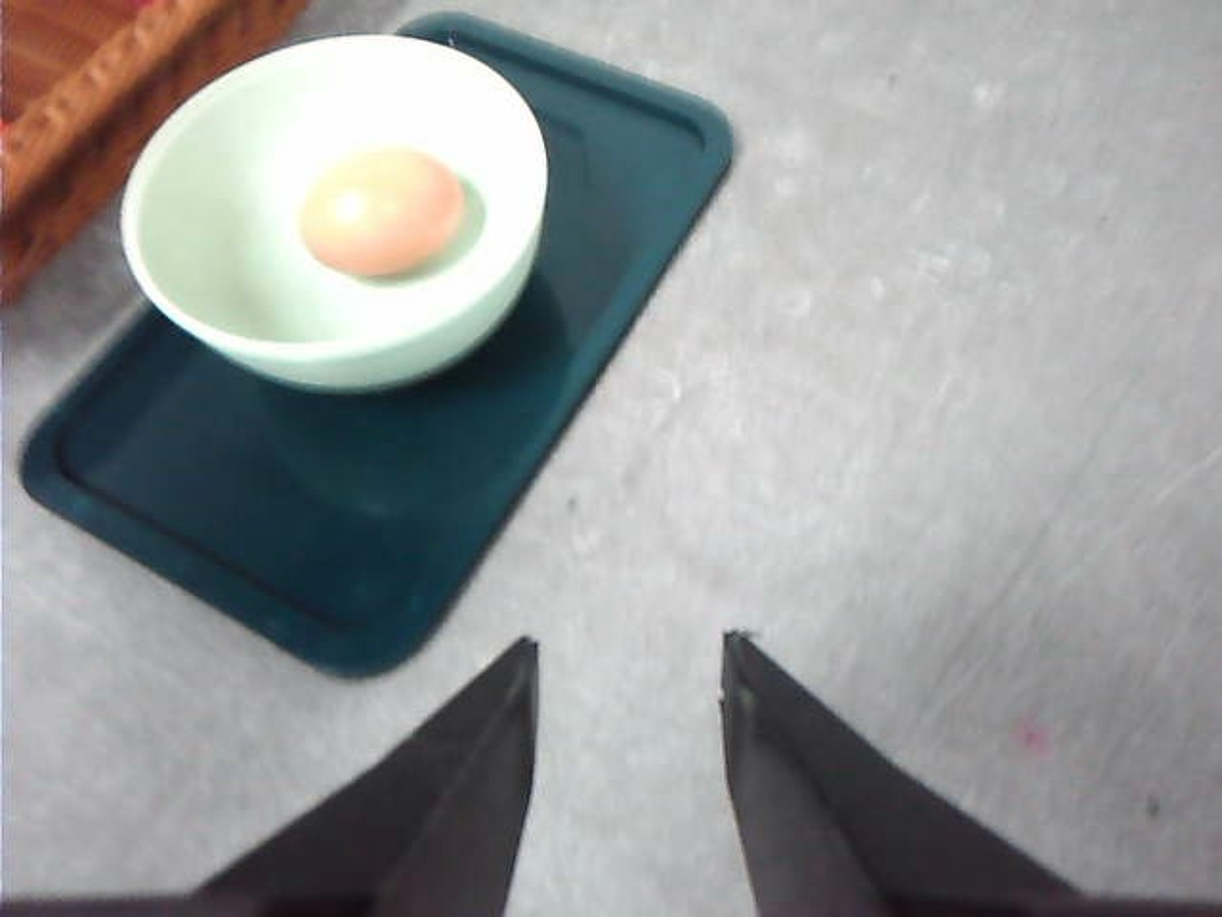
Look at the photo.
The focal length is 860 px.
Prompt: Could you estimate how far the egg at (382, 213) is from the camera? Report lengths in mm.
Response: approximately 298 mm

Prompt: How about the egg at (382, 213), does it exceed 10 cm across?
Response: no

